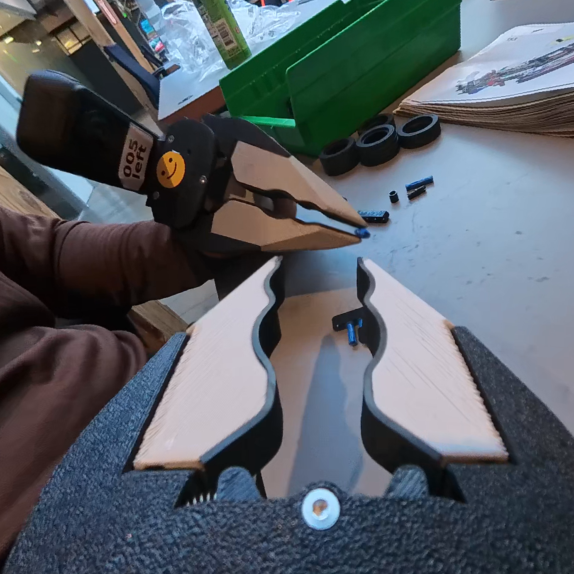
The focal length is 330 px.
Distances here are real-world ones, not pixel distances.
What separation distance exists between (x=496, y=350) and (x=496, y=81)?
0.962 ft

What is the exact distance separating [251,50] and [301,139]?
0.502m

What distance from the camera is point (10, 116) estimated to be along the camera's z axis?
12.820ft

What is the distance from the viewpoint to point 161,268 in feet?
1.182

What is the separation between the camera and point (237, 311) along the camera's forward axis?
104 millimetres

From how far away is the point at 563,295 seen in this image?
0.536 feet

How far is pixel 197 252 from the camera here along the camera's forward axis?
341 millimetres

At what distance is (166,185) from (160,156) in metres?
0.021

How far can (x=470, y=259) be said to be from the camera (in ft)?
0.686

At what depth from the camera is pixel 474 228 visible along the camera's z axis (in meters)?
0.226

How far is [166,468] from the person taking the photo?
0.063 m

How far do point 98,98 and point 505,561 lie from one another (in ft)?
0.787

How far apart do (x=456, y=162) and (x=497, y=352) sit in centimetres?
19.4

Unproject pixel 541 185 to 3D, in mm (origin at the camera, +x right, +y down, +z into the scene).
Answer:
(182, -73, 221)

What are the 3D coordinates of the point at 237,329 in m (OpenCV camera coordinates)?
(-0.013, 0.012, 0.096)

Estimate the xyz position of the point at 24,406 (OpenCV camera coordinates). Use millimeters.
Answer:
(-162, 75, 227)

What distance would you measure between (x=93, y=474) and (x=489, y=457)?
2.85 inches

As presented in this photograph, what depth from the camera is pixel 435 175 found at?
286mm
